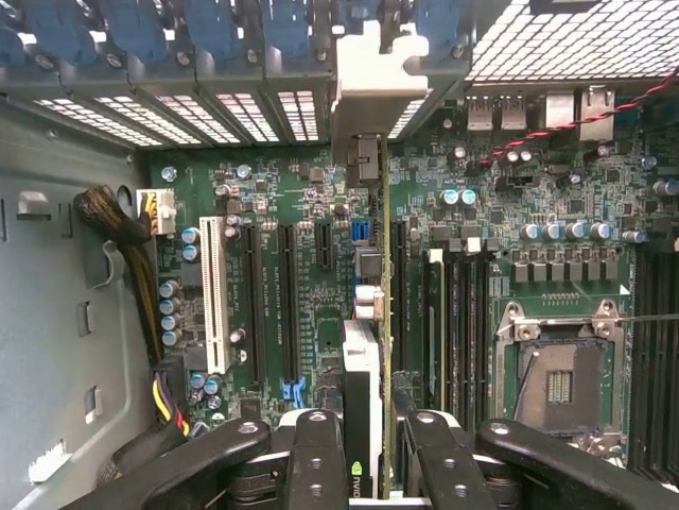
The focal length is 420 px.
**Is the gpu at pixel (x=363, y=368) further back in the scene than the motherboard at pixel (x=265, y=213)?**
no

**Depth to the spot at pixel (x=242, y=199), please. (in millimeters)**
234 mm

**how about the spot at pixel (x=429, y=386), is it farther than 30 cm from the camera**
no

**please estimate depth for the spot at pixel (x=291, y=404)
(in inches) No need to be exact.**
10 in

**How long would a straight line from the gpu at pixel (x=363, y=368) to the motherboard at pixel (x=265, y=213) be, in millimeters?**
133 mm

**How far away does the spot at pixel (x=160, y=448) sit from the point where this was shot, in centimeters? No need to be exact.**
18 cm

